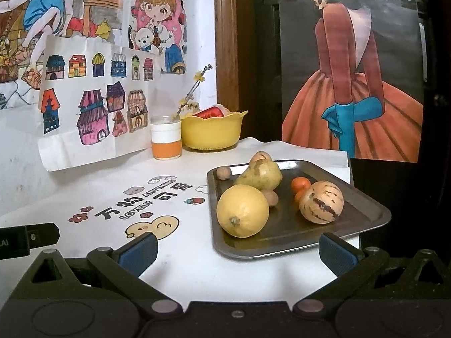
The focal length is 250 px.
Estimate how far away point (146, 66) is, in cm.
57.5
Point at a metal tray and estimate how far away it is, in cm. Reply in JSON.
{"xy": [365, 221], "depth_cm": 26.0}
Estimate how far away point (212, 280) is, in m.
0.200
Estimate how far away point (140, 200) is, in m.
0.372
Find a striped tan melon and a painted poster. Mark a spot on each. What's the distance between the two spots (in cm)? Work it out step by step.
Striped tan melon: pixel (322, 202), depth: about 25.1 cm
Painted poster: pixel (352, 78), depth: about 83.9 cm
Offset in the image plane: about 53.6 cm
Depth offset = 83.9 - 25.1 = 58.8 cm
Straight-line distance = sqrt(offset in the image plane^2 + depth offset^2) = sqrt(53.6^2 + 58.8^2) = 79.6 cm
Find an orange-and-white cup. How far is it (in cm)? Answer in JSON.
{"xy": [166, 141], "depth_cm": 60.3}
